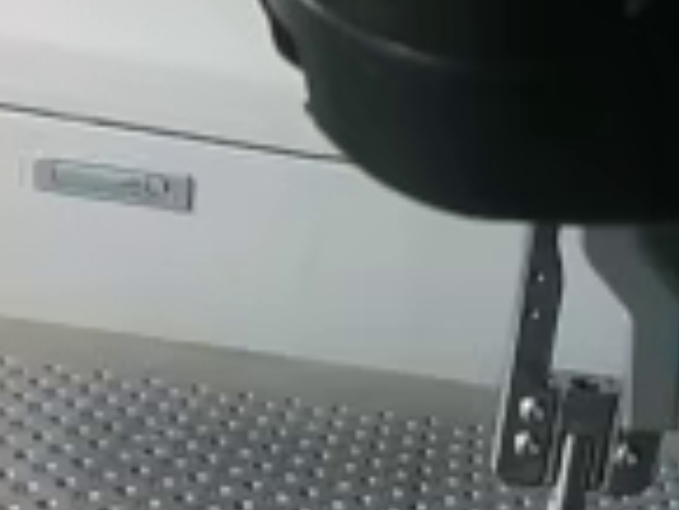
How far does pixel <536, 456> lie from the point of view of this shot in inches? ~10.5 in.
Depth estimate for pixel <91, 198>, please. (in inches) ~45.3 in.
Camera-wise, pixel <95, 128> or pixel <147, 460>, which is closer? Pixel <147, 460>.
Estimate the distance from the camera to pixel <461, 343>. (in inches) ~44.8 in.
From the camera, how far is pixel <442, 259> in inches? ~44.4 in.
What's the distance to pixel <671, 451> from the camera position in inches? ~24.4 in.
